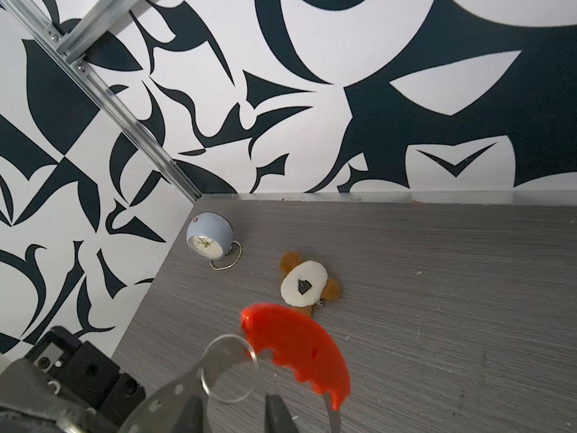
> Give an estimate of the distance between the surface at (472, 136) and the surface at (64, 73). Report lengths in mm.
roughly 713 mm
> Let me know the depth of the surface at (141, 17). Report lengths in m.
Estimated at 0.450 m.
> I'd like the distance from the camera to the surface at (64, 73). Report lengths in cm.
Roughly 55.9 cm.
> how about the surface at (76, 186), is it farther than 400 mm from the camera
Yes
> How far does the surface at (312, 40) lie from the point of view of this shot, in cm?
Depth: 40.4 cm.
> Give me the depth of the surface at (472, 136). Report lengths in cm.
That's 43.2 cm.
